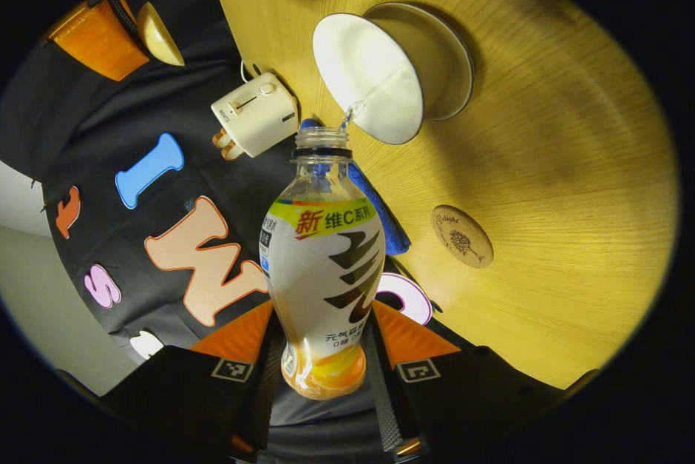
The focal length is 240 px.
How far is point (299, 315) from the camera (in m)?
0.094
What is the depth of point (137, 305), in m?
0.580
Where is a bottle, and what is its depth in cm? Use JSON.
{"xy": [321, 234], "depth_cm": 8.7}
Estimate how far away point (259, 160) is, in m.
0.676
